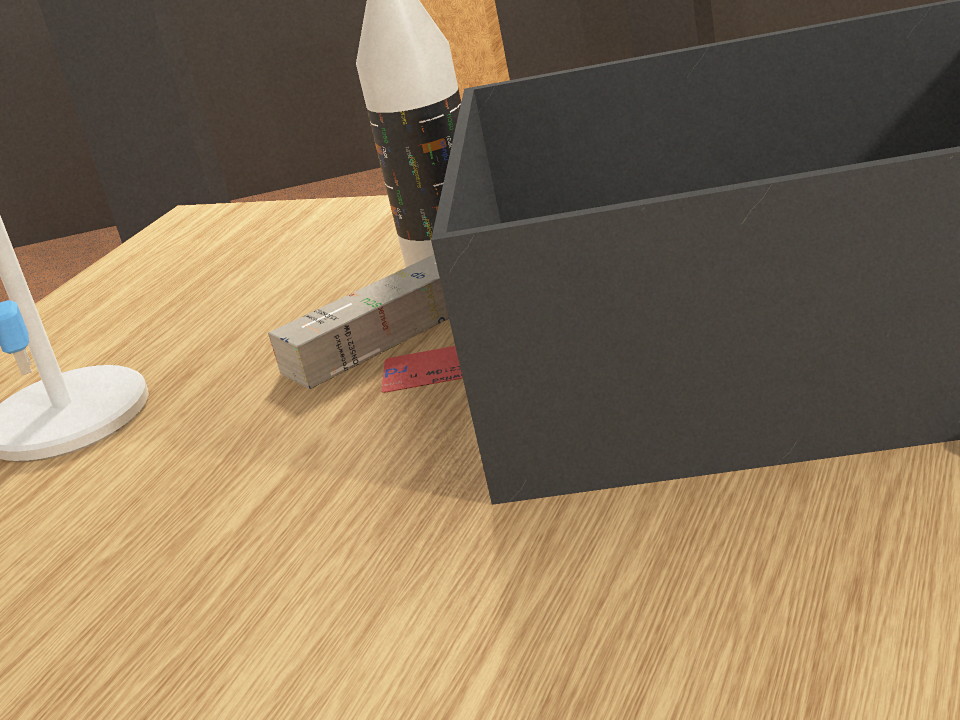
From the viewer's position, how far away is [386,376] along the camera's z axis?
36.40 inches

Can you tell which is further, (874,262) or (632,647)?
(874,262)

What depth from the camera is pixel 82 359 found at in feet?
3.50

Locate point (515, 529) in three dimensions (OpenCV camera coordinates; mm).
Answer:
(20, 96, 721)

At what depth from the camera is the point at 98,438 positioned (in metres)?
0.92

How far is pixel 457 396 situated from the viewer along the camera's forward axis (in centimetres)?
87.7

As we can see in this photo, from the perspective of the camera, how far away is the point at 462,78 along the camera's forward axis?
8.589ft

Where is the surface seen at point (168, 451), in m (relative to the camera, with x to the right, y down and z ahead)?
(-0.218, 0.064, 0.889)

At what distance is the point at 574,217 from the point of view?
66.3cm

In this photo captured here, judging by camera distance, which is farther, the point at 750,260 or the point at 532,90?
the point at 532,90

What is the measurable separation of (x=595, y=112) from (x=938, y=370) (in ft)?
1.14

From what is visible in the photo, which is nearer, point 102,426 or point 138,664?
point 138,664

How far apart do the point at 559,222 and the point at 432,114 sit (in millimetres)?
364

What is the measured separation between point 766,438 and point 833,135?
317mm

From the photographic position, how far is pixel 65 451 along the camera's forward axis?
91.2 centimetres

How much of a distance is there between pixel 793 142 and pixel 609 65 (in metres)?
0.15

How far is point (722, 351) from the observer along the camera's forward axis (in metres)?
0.69

